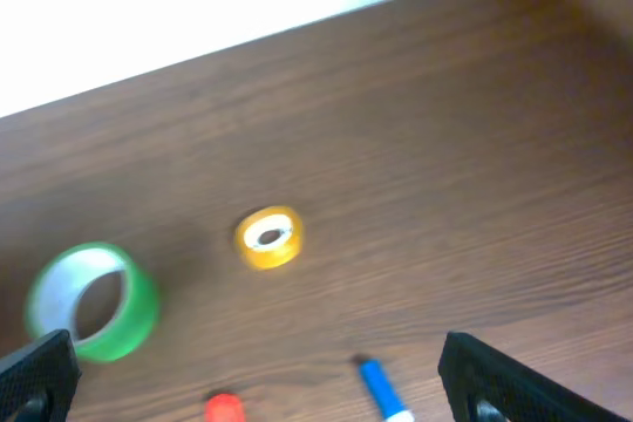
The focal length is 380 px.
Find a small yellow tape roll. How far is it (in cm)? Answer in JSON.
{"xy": [271, 230], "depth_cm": 36.0}
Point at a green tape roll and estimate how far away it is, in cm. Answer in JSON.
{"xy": [94, 259], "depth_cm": 33.8}
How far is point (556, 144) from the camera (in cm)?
36.4
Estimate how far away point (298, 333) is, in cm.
31.1
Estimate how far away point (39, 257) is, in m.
0.386
